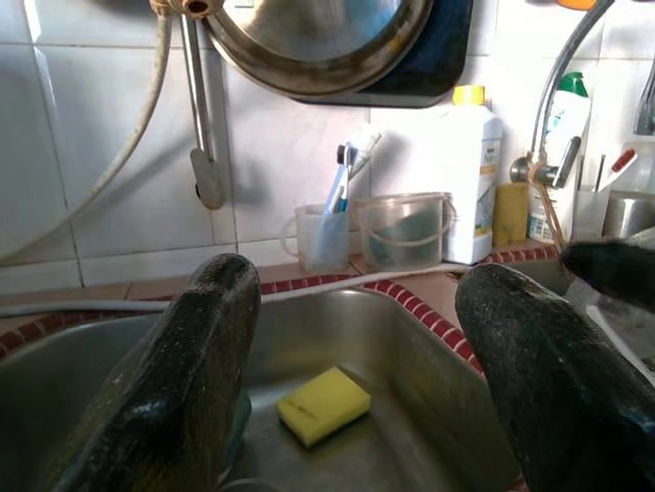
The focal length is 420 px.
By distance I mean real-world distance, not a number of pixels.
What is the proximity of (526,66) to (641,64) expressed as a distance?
21.9 cm

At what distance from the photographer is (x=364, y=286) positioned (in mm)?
496

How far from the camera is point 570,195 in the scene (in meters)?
0.60

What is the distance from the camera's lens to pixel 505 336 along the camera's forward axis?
81mm

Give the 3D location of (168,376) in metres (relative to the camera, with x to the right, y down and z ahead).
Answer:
(-0.023, 0.019, 0.059)

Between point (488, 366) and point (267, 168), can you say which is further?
point (267, 168)

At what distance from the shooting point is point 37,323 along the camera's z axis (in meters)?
0.41

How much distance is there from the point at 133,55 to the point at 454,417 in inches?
19.46

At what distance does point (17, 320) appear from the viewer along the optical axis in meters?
0.41

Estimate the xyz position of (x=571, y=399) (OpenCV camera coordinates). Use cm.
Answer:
(3.7, 2.4, 6.2)

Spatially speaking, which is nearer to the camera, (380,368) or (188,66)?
(188,66)

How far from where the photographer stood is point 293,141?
52.4 cm

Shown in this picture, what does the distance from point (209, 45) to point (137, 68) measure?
0.08 m

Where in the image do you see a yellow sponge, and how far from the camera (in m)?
(321, 404), 0.468 m

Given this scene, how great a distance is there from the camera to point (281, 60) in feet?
1.45

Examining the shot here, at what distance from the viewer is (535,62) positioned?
23.61 inches

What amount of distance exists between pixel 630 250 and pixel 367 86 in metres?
0.40

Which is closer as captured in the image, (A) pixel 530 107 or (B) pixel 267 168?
(B) pixel 267 168
